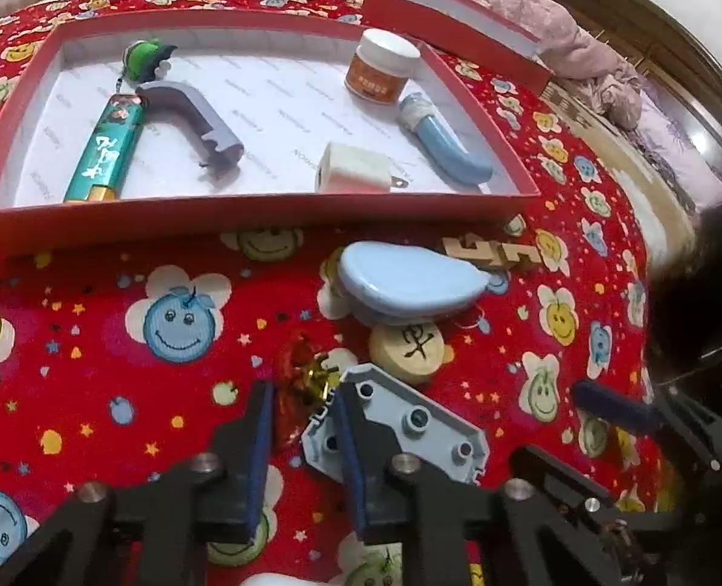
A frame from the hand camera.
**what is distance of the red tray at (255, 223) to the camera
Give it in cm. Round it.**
14 centimeters

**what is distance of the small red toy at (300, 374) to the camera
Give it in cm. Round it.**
12 centimeters

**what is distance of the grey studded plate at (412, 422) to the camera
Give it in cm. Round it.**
13 centimeters

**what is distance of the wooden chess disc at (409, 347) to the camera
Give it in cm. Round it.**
14 centimeters

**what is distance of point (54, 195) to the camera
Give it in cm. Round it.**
12 centimeters

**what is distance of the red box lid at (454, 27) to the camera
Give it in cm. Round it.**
39 centimeters

